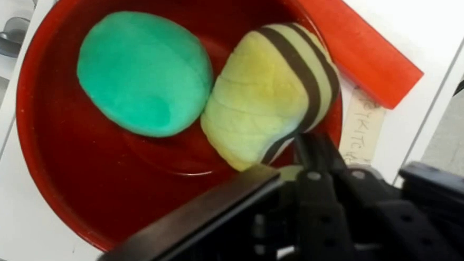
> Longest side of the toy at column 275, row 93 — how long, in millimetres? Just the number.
75
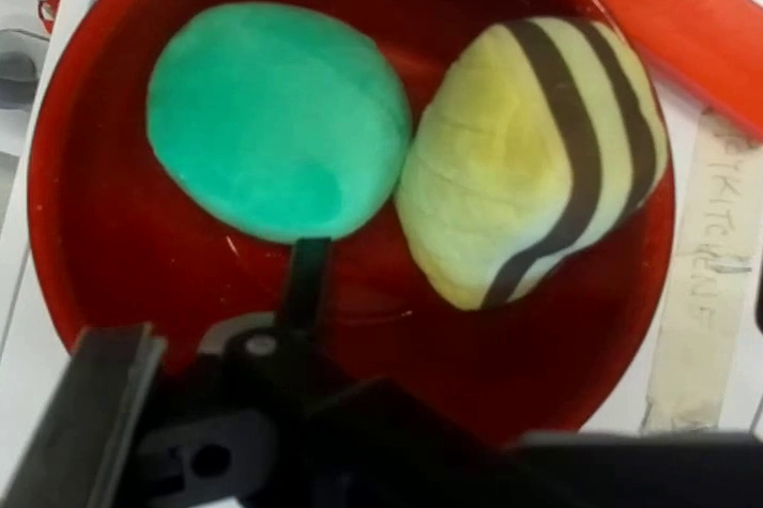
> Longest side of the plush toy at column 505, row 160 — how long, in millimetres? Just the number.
71
